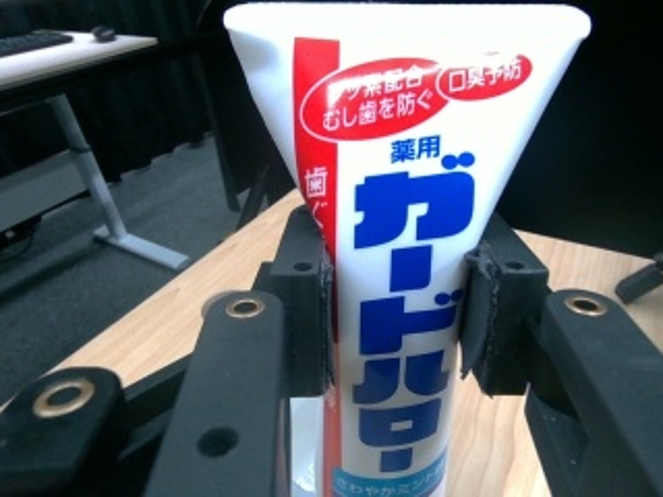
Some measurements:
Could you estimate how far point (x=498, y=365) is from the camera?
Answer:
approximately 85 mm
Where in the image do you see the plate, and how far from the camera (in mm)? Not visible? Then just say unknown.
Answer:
unknown
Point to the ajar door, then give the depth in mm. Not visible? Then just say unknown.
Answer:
unknown
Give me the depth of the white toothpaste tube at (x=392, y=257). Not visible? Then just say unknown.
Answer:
approximately 88 mm
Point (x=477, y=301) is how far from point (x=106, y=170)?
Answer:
approximately 2374 mm
